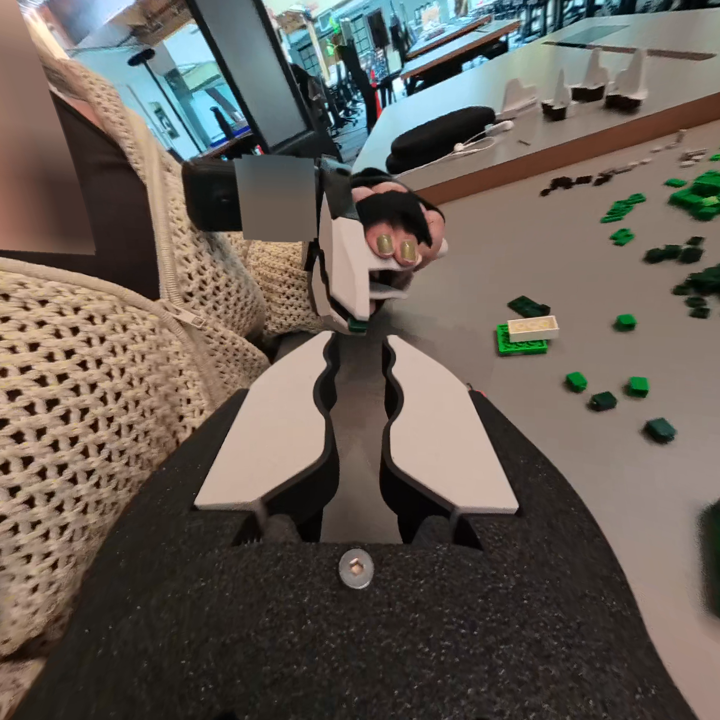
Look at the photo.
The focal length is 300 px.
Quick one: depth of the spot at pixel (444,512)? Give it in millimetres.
The spot at pixel (444,512) sits about 63mm away.

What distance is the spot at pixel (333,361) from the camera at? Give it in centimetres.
It's about 13cm away.

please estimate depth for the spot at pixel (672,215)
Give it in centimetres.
Roughly 28cm.

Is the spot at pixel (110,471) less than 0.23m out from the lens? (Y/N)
Y

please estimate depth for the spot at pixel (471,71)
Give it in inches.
It's 44in away.

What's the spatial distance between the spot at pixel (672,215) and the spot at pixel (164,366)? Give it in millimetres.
Around 446mm, point to point.

